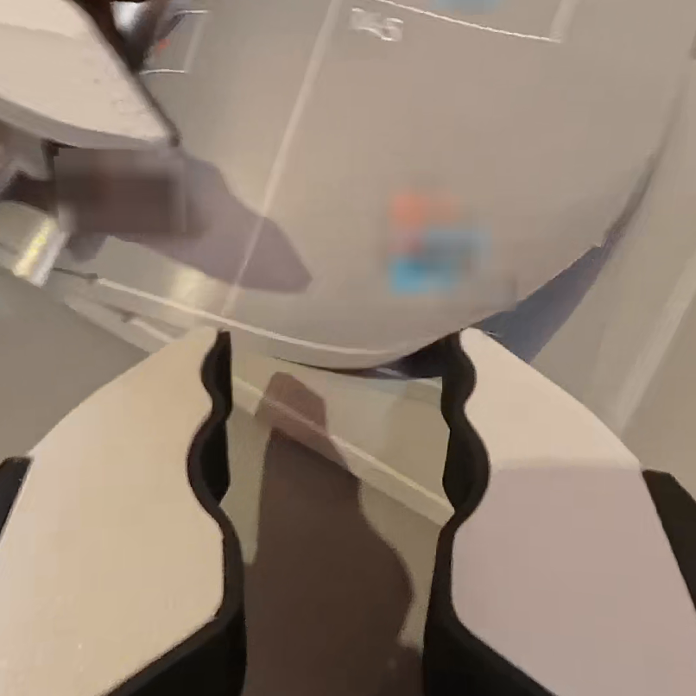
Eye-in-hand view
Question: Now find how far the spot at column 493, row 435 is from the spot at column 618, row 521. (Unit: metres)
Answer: 0.020 meters

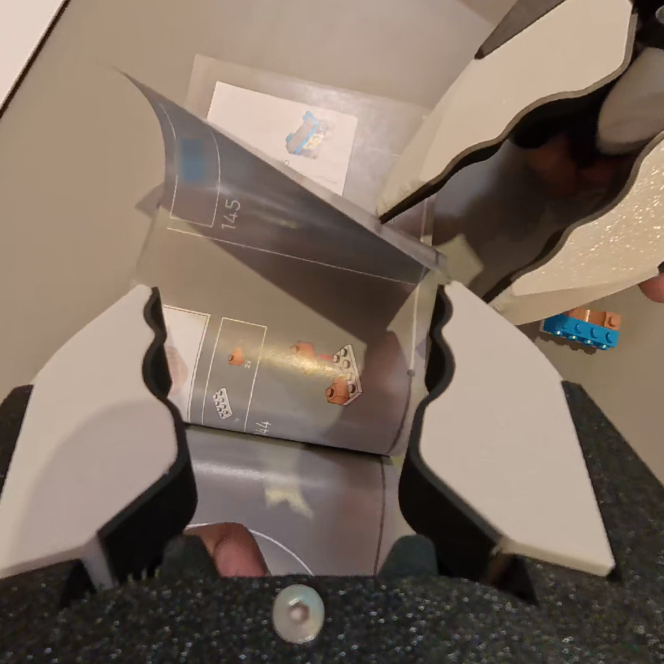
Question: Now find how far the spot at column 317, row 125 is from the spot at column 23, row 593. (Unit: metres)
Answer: 0.216 meters

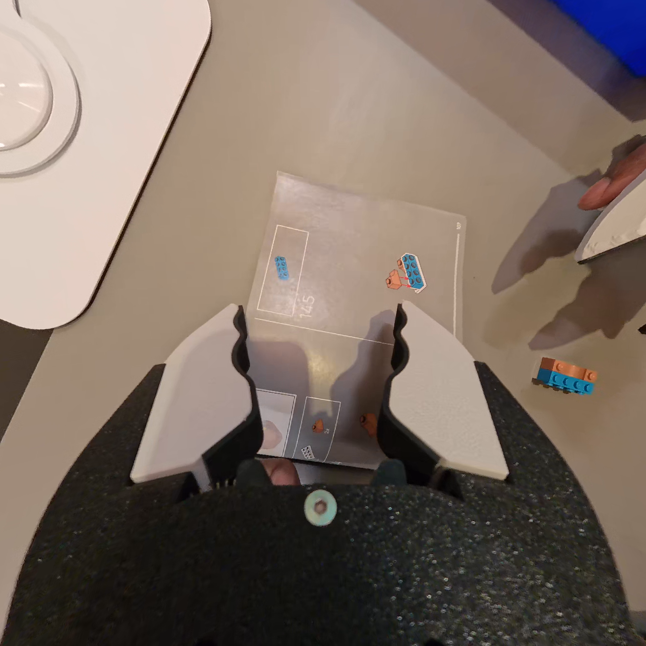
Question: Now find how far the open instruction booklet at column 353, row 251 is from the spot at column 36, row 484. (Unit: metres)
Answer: 0.240 meters

